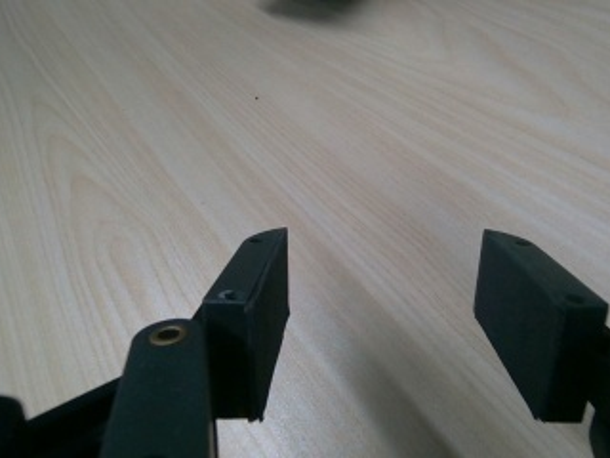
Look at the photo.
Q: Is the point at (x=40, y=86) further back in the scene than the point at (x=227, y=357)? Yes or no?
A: Yes.
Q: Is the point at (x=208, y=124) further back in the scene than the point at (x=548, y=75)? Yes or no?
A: Yes.
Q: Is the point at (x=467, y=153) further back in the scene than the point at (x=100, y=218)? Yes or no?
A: No.
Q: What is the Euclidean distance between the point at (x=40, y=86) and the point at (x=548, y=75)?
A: Around 11.0 inches, point to point.
